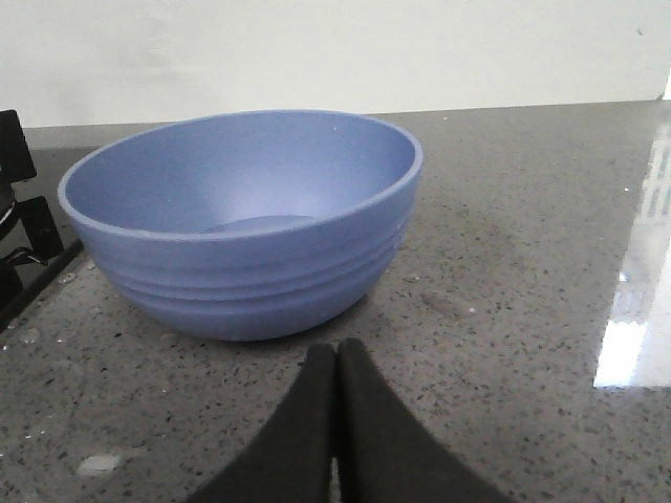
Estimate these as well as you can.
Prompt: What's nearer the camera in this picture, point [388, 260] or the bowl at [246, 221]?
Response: point [388, 260]

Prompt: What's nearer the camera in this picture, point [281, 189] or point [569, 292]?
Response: point [569, 292]

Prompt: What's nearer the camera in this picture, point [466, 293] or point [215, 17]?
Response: point [466, 293]

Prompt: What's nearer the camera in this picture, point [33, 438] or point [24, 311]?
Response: point [33, 438]

